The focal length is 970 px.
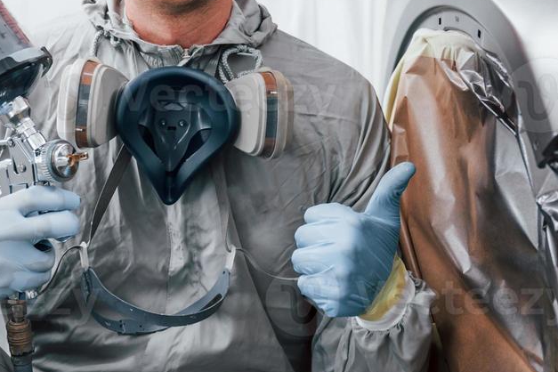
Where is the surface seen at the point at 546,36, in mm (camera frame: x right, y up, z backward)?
(320, 179, -1124)

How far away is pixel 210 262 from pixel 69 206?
0.70 ft

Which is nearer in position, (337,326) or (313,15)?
(337,326)

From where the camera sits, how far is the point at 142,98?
3.98 ft

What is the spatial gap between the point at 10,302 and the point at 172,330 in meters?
0.21

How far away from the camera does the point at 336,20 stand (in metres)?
2.03

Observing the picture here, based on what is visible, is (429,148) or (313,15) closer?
(429,148)

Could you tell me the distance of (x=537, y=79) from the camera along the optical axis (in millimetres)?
1135

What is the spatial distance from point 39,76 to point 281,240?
0.39 metres

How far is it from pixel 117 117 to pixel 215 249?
22cm

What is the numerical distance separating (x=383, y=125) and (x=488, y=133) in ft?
0.56

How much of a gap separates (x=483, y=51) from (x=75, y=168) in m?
0.54

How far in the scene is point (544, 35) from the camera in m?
1.13

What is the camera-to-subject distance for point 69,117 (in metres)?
1.19

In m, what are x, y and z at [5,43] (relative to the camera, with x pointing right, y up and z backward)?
(-0.31, 0.17, -1.14)

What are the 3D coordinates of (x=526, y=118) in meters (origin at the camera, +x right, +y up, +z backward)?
(0.30, 0.08, -1.16)

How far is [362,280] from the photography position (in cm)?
118

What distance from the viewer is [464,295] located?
4.14 ft

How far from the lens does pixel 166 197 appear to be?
1268 millimetres

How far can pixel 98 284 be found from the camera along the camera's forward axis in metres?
1.23

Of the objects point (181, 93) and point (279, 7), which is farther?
point (279, 7)
